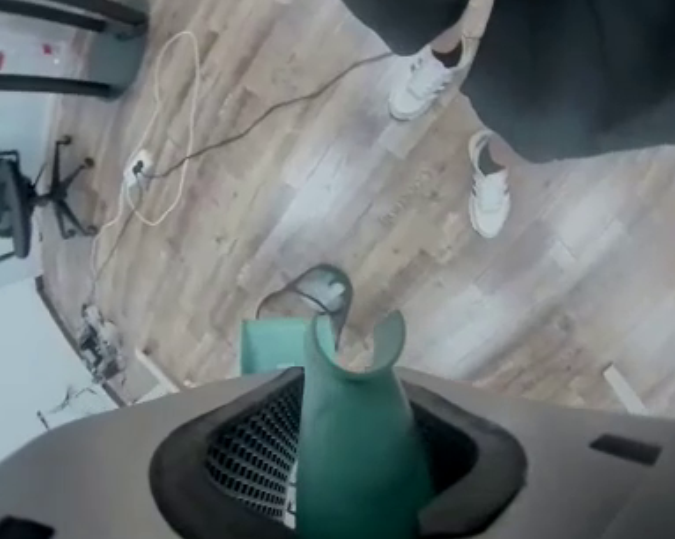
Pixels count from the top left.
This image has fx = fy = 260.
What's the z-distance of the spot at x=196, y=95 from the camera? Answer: 79.0 cm
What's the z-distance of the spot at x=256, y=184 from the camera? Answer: 84.6 cm
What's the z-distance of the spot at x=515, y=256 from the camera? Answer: 70.4 cm
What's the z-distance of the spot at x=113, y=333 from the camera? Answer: 148.0 cm
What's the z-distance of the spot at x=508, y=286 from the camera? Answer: 73.8 cm
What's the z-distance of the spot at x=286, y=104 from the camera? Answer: 72.9 cm
